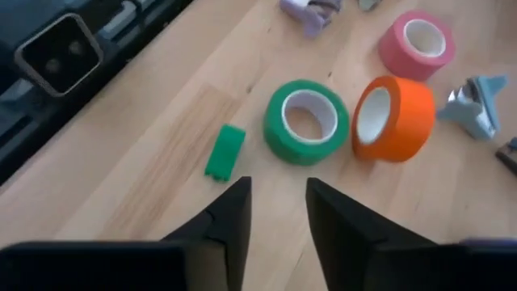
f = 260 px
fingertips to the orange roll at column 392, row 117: 10.1cm
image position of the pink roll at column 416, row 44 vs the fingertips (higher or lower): higher
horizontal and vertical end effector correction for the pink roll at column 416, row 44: 14.1cm right and 5.9cm up
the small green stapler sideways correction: 3.3cm left
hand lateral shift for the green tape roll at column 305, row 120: 2.8cm right
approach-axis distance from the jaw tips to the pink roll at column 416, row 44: 17.2cm
